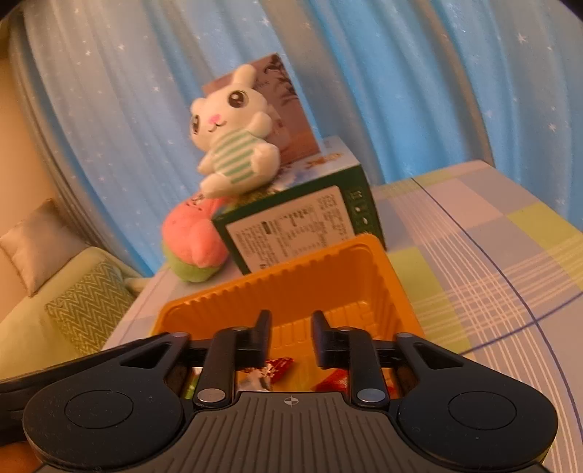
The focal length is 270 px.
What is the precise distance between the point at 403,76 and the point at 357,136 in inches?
7.87

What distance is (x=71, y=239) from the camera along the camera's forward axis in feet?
3.52

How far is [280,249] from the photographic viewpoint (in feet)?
1.17

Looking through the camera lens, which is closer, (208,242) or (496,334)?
(496,334)

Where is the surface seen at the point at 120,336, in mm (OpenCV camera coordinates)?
(-328, 164, 434)

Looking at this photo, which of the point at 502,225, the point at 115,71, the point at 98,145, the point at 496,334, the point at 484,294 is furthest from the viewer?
the point at 98,145

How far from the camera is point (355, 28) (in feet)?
1.43

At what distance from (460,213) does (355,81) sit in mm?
350

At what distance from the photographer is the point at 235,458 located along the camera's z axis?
0.125ft

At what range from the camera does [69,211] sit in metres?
1.13

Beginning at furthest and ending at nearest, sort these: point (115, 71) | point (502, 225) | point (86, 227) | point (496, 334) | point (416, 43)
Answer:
point (86, 227)
point (115, 71)
point (416, 43)
point (502, 225)
point (496, 334)

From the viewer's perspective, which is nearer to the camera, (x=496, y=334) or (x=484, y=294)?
(x=496, y=334)

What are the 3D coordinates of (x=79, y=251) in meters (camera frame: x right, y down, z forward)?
(-1.077, 0.000, 1.093)

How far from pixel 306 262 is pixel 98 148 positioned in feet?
3.69

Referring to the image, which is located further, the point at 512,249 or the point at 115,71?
the point at 115,71

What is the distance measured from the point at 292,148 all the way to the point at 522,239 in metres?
0.36

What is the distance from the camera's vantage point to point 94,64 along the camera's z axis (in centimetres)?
61.9

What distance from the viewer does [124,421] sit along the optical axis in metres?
0.04

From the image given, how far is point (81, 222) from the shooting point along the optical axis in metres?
1.15

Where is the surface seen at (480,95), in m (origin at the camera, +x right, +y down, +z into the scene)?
(0.403, -0.333, 0.403)

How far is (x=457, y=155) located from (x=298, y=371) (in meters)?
0.56

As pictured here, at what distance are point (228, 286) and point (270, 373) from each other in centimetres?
10.6

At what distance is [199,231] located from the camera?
1.388 ft
